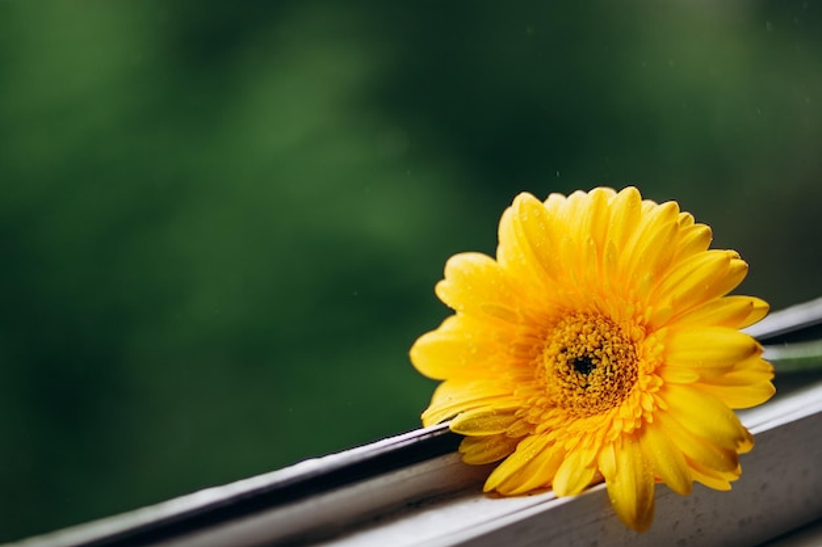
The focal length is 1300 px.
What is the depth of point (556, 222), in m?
0.374
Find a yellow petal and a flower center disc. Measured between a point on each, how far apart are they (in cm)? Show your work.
Yellow petal: at (724, 312), depth ≈ 35.8 cm
Flower center disc: at (588, 364), depth ≈ 37.9 cm
Gap in the image plane ≈ 3.8 cm
Depth gap = 37.9 - 35.8 = 2.1 cm
Straight-line distance = √(gap in the image plane² + depth gap²) = √(3.8² + 2.1²) = 4.3 cm
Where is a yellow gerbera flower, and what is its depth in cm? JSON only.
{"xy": [598, 350], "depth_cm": 37.8}
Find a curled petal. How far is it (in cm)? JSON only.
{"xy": [629, 483], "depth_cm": 35.4}
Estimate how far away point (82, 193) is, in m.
0.481
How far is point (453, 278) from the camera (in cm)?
38.5
